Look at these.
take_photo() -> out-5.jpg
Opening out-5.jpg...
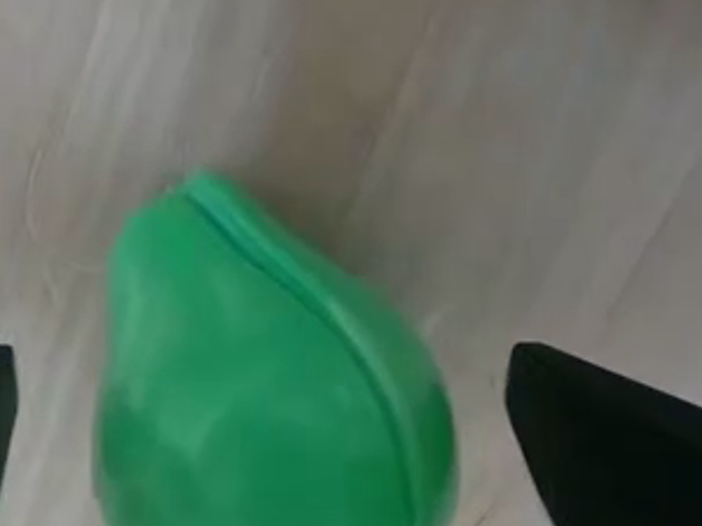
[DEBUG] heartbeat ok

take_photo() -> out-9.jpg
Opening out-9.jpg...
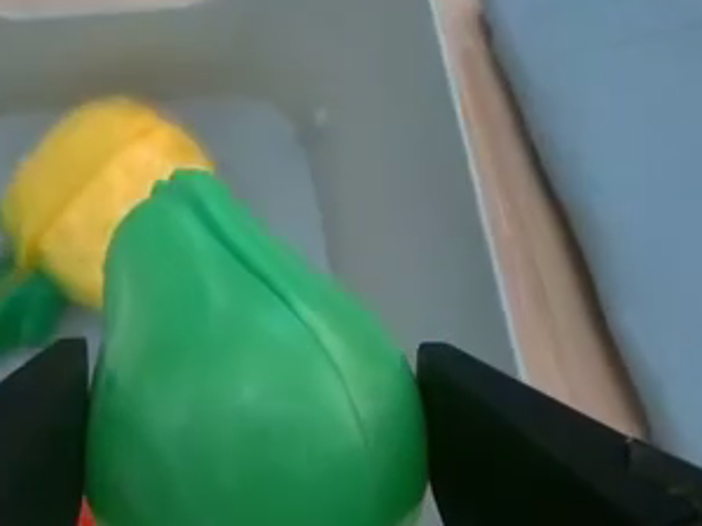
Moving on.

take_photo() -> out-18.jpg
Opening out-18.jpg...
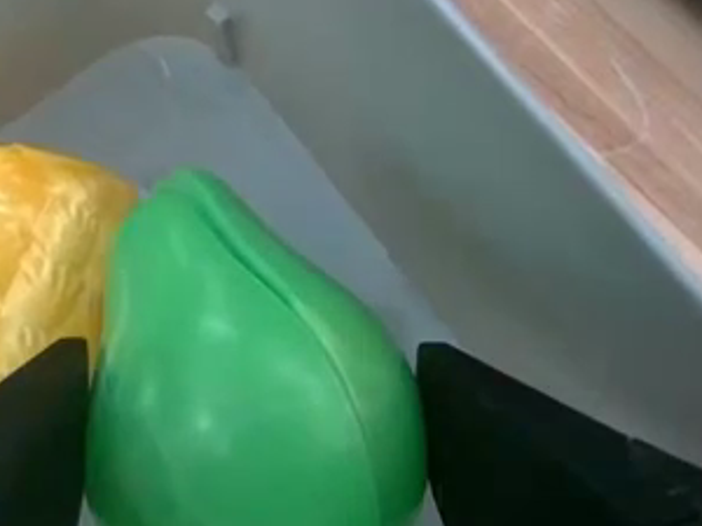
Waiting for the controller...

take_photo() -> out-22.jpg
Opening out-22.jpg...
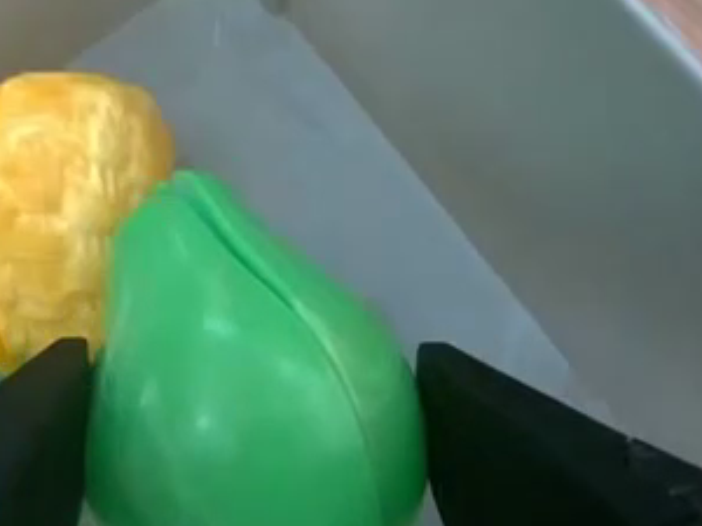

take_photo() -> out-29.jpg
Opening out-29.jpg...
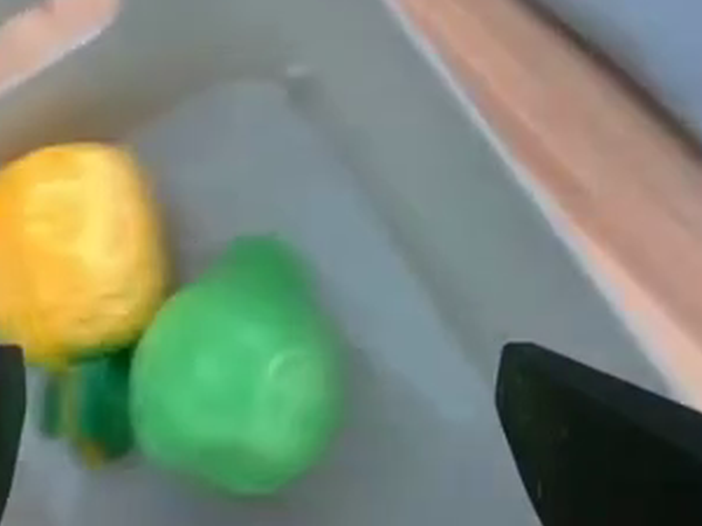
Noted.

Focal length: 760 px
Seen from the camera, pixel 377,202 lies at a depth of 20.0 cm.
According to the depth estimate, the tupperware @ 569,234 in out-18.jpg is 9.8 cm from the camera.
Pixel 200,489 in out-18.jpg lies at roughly 8.8 cm from the camera.
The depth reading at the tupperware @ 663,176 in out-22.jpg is 10.2 cm.
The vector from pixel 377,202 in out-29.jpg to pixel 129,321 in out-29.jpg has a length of 7.3 cm.
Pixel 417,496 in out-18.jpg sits 10.0 cm from the camera.
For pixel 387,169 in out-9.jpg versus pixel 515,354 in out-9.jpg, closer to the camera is pixel 515,354 in out-9.jpg.
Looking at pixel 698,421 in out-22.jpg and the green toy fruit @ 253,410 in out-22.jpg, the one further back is pixel 698,421 in out-22.jpg.
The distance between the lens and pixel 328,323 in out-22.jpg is 9.7 cm.
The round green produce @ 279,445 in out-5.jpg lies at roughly 8.9 cm from the camera.
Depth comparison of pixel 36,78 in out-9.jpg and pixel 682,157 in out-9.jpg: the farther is pixel 682,157 in out-9.jpg.
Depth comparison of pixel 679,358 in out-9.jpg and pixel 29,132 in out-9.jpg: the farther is pixel 679,358 in out-9.jpg.
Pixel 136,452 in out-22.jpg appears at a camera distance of 8.9 cm.
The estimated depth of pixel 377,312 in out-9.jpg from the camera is 21.0 cm.
